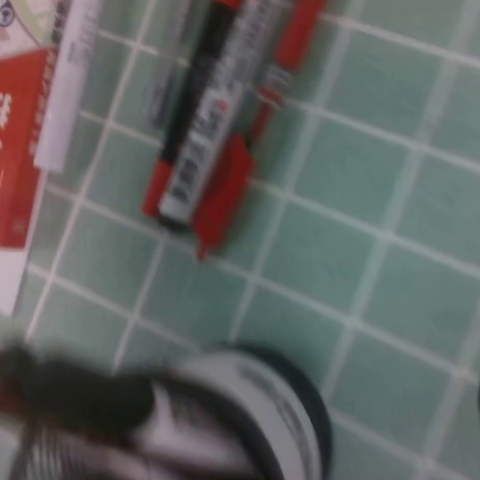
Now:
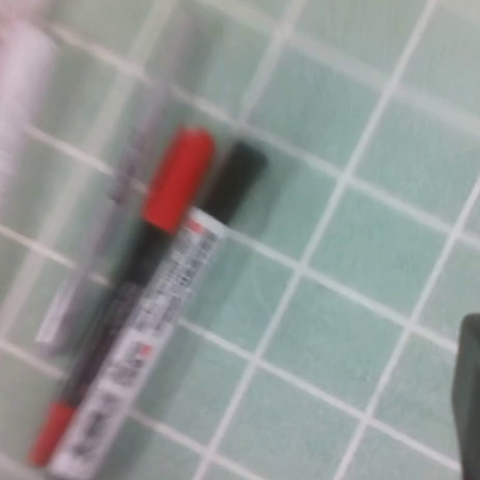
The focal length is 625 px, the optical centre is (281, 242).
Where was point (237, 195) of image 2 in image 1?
out of view
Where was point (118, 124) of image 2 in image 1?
out of view
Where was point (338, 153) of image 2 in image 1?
out of view
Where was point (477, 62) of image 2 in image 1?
out of view
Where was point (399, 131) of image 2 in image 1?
out of view
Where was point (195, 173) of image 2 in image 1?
out of view
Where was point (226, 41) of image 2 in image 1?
out of view
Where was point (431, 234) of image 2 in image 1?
out of view
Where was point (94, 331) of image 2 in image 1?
[182, 102]
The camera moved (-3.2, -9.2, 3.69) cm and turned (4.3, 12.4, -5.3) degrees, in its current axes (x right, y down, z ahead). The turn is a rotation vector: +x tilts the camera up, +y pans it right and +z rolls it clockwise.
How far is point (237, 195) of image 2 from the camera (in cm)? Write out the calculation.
In image 1: out of view, so can't triangulate
Estimated depth ≈ 27.1 cm
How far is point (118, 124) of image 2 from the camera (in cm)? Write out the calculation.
In image 1: out of view, so can't triangulate
Estimated depth ≈ 27.8 cm
